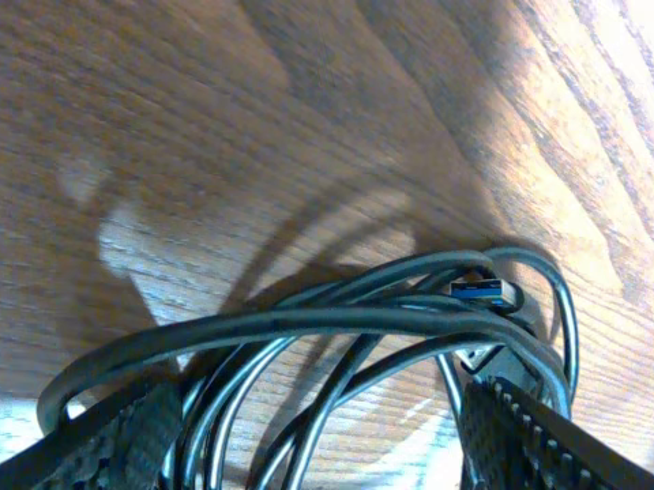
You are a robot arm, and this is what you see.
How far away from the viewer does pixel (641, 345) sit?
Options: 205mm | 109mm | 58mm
205mm

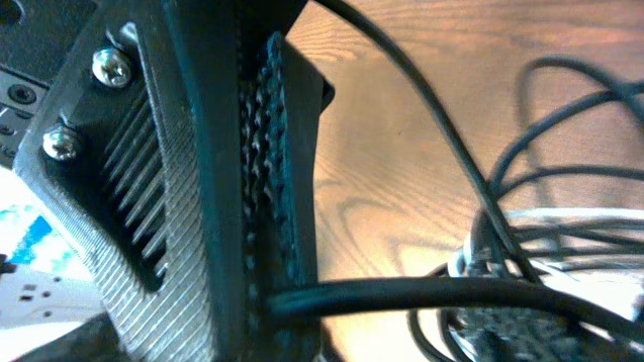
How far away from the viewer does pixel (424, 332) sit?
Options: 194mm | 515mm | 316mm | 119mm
316mm

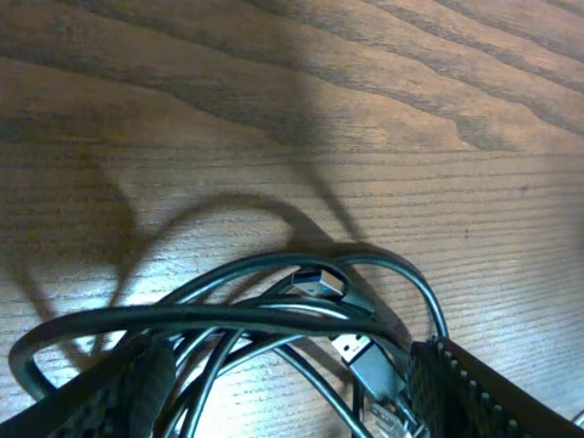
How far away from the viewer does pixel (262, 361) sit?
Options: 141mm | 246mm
141mm

